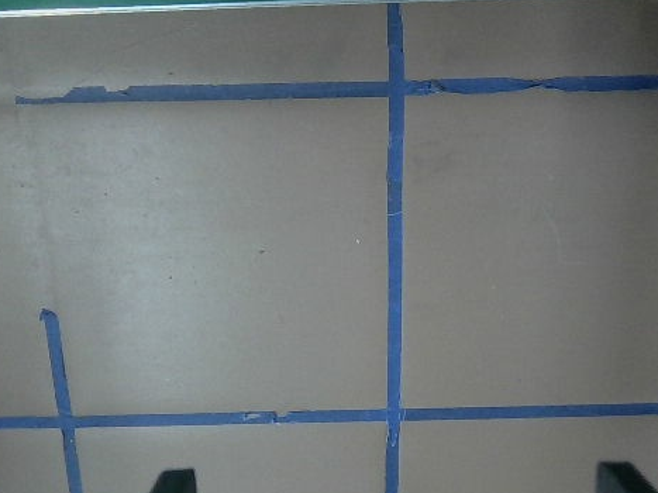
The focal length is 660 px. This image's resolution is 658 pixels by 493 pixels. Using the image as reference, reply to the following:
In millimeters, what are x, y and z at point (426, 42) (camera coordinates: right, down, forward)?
(63, -131, 421)

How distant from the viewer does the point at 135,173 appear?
1.465 feet

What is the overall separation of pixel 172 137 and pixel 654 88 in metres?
0.321

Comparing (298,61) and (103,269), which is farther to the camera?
(103,269)

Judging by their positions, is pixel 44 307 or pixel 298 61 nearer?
pixel 298 61

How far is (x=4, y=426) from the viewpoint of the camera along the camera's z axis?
0.499 meters

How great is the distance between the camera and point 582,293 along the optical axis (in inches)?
18.31

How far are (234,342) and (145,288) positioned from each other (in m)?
0.074

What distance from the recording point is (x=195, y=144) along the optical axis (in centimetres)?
44.0

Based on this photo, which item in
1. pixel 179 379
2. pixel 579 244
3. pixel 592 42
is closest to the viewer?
pixel 592 42

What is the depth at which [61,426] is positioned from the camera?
498 mm

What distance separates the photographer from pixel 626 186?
1.458 ft

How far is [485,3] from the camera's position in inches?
16.32

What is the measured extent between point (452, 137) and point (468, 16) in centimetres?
7.7

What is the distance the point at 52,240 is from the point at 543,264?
343mm

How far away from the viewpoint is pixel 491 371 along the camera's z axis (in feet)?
1.581

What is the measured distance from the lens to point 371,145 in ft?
1.441

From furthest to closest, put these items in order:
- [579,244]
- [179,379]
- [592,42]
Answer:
[179,379] > [579,244] > [592,42]

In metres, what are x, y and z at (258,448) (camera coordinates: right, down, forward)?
(-0.054, 0.154, 0.501)

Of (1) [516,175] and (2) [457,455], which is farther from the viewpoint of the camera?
(2) [457,455]

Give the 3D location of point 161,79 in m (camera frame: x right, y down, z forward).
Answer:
(-0.109, -0.109, 0.429)

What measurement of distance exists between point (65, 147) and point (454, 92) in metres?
0.261

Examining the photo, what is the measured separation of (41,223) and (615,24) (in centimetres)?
40.4
